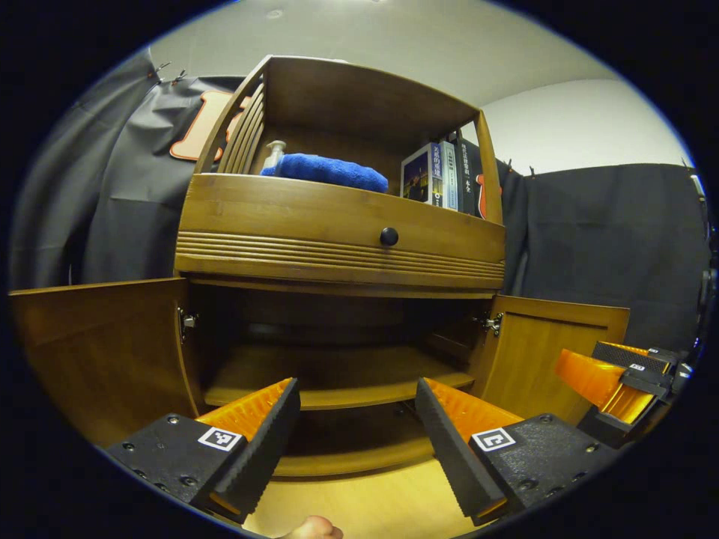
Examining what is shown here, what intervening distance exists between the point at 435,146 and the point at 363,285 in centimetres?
48.8

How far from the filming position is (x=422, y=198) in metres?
0.532

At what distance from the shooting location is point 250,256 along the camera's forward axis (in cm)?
26.5

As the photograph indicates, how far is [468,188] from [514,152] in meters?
1.134

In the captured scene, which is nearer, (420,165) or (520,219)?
(420,165)

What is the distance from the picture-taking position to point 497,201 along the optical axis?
416 mm

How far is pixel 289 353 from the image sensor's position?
0.536 meters

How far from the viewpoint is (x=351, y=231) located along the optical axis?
0.307 meters

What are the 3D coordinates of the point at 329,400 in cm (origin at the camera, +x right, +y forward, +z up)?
(-4.8, 32.6, -23.5)

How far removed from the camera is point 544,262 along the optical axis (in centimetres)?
82.8

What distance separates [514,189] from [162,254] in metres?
1.396

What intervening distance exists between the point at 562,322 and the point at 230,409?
404 millimetres

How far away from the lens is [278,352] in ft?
1.745

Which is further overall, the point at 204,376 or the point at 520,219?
the point at 520,219

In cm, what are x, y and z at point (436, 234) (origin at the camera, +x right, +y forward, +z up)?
(11.7, 34.9, 6.0)

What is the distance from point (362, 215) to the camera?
0.311 m

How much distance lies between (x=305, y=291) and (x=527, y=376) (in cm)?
39.2

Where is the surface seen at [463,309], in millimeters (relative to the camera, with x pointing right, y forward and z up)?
(226, 478, -98)

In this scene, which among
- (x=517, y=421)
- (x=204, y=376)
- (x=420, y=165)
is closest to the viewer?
(x=517, y=421)

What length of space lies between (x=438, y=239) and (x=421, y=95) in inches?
19.01

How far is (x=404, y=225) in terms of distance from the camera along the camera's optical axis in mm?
331

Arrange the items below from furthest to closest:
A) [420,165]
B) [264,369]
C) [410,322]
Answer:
[410,322] > [420,165] > [264,369]

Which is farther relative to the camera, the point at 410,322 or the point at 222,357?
the point at 410,322
